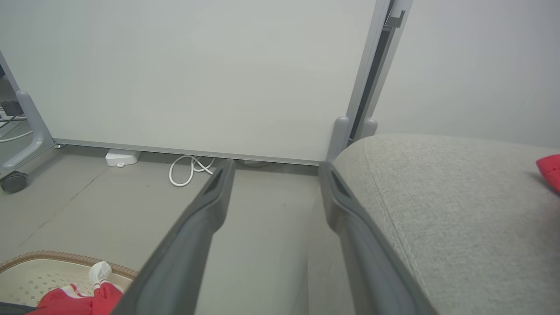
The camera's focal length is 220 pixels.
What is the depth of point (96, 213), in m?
0.567
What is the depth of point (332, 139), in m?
0.654
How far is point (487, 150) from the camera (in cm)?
26.6
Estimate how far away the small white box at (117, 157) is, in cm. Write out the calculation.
Actual size ≈ 10.3 cm
Opposite edges: (105, 157), (137, 159)
Size in the image = √((137 − 105)² + (159 − 157)²) = 32 px
Distance from the camera = focal length × actual size / size in the image = 220 × 10.3 / 32 = 70.8 cm
